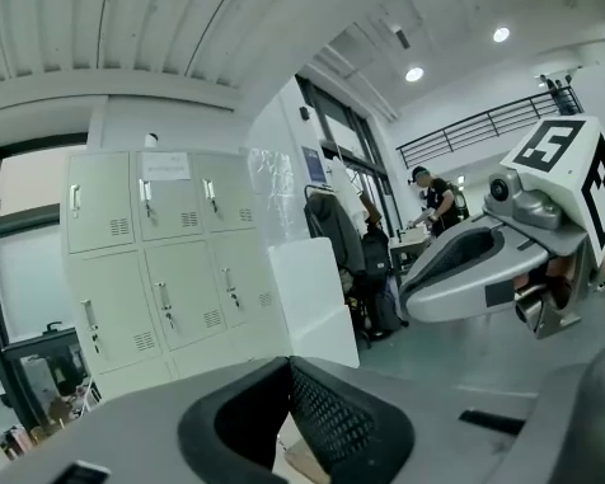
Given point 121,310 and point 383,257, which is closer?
point 121,310

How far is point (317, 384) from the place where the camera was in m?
0.076

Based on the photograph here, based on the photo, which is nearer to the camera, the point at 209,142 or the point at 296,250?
the point at 296,250

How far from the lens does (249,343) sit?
875 millimetres

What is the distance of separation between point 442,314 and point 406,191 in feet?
20.718

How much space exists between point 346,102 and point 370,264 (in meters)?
4.845

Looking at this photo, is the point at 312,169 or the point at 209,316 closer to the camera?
the point at 209,316

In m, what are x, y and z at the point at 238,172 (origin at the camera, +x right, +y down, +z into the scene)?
(-0.359, -0.405, 1.043)

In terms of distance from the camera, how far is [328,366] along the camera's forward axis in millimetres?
90

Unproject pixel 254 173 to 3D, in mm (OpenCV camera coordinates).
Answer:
(-301, -448, 1198)

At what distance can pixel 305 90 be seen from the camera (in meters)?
3.437

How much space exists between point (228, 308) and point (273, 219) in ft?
2.091

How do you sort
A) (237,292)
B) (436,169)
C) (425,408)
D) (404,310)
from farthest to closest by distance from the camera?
(436,169) > (237,292) > (404,310) > (425,408)

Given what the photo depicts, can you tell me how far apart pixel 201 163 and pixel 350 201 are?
1.168 m

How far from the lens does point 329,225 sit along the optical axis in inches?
68.66

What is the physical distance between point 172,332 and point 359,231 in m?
1.498

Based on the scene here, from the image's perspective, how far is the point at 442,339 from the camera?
4.493 feet

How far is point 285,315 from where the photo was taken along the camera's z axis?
1056 millimetres

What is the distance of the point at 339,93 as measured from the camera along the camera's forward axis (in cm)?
413.6

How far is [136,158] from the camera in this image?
2.201ft

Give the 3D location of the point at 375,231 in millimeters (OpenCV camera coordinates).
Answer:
(667, -99, 1723)

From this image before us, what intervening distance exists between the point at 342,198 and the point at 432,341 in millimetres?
1497

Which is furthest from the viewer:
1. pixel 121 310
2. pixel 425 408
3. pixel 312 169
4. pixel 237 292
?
pixel 312 169
